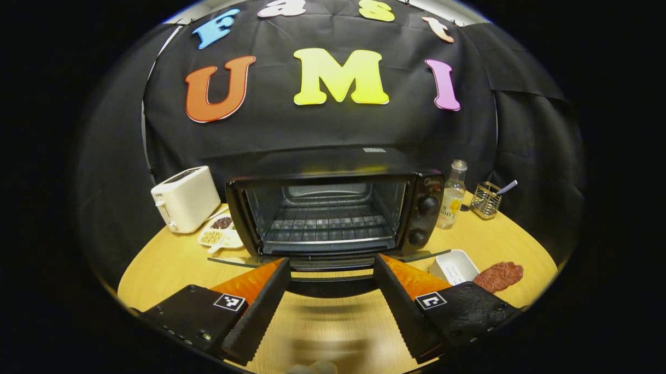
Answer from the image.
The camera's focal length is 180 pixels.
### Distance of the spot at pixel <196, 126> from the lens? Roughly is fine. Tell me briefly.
47 centimeters or so.

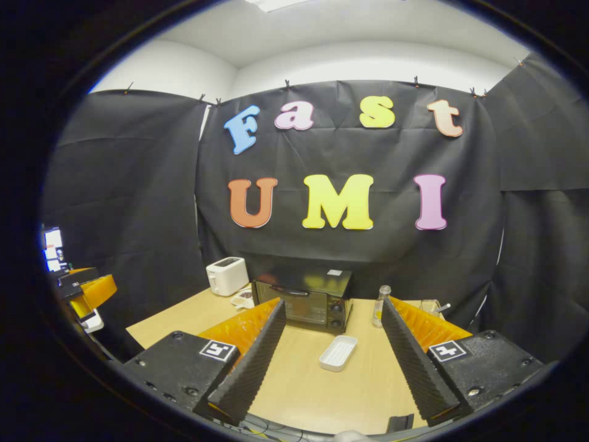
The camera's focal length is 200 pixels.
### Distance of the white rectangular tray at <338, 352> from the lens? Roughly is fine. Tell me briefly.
45 centimeters or so.

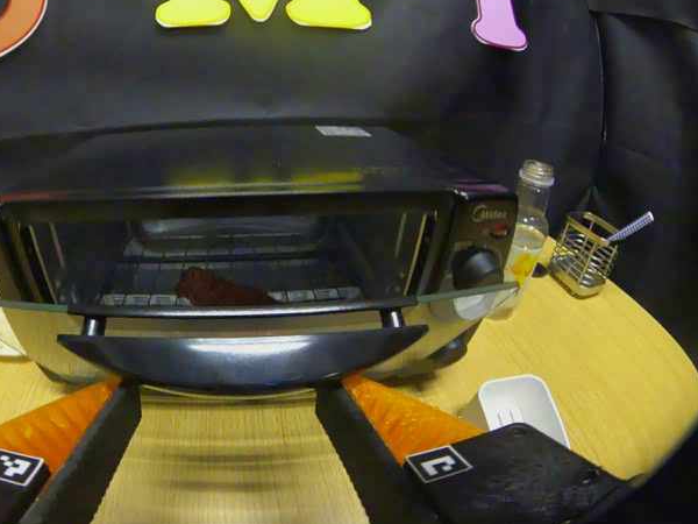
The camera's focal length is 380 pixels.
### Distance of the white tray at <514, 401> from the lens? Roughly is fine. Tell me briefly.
27 centimeters or so.

